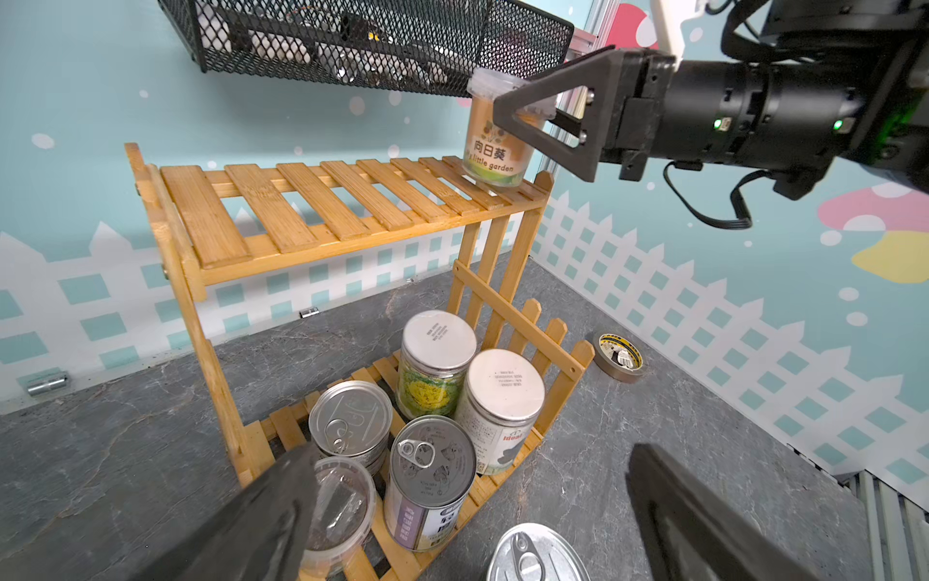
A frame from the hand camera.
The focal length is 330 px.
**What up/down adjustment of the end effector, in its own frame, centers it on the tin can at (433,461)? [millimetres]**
Down 165 mm.

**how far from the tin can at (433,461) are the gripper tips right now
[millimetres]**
206 mm.

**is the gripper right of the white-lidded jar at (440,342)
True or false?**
True.

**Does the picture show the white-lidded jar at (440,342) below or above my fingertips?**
Above.

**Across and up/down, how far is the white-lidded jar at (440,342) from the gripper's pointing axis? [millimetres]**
Left 32 mm; down 130 mm.

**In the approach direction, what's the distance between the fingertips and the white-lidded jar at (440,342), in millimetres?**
230 mm.

